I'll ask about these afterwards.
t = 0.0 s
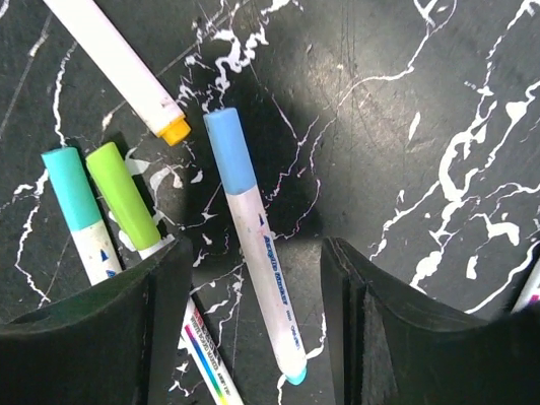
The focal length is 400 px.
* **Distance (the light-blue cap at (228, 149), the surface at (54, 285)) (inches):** 3.9
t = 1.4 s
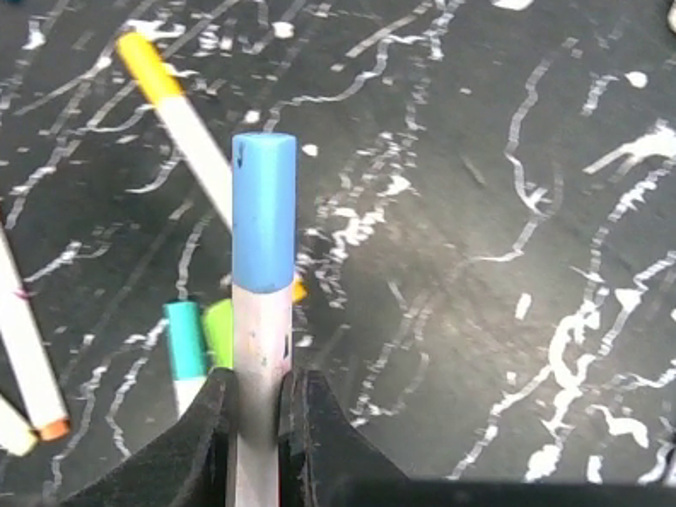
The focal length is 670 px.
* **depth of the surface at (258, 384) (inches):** 5.4
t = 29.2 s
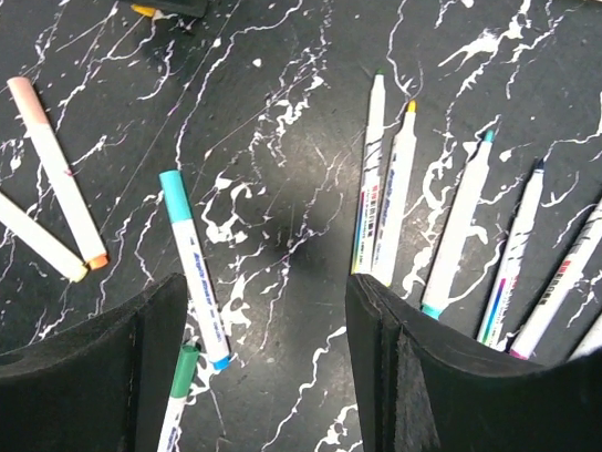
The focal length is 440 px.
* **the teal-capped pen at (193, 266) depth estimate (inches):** 10.1
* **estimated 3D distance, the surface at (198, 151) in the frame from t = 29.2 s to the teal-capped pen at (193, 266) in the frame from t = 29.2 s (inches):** 2.7
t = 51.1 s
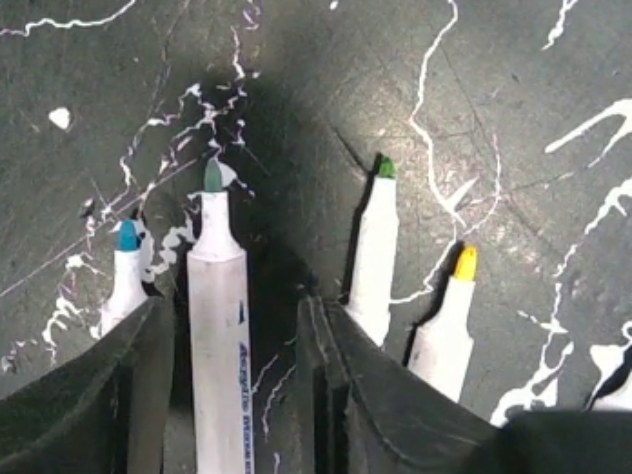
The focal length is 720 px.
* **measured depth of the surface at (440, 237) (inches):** 6.3
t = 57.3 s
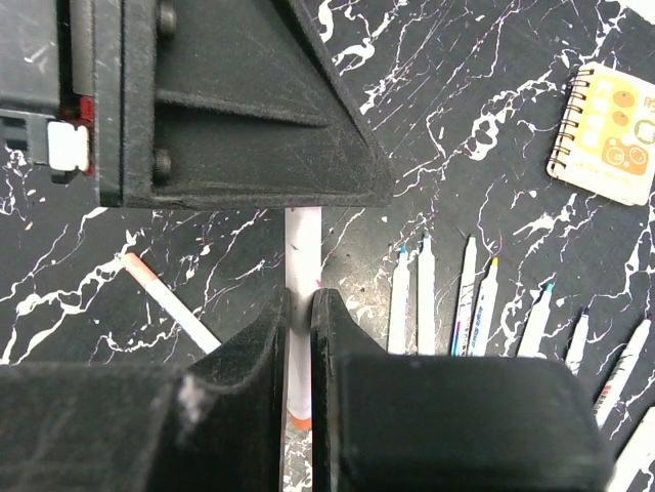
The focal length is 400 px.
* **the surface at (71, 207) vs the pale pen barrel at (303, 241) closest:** pale pen barrel at (303, 241)
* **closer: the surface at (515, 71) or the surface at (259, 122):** surface at (259, 122)
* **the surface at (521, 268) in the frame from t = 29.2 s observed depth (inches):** 10.2
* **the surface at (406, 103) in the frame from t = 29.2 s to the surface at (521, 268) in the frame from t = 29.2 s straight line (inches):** 4.7
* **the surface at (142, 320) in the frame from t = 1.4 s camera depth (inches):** 10.6
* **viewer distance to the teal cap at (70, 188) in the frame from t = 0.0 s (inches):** 5.8
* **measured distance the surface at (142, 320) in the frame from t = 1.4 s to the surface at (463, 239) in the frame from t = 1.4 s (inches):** 5.2
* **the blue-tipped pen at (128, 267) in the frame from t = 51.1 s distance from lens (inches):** 6.1
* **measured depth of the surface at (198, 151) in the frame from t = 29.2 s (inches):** 10.2
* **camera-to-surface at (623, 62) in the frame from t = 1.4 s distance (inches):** 10.4
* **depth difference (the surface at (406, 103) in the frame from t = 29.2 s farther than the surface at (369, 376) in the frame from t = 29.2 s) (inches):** 5.7
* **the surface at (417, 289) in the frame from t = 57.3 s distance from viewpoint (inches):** 12.6
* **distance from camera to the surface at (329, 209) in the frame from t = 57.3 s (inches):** 12.9
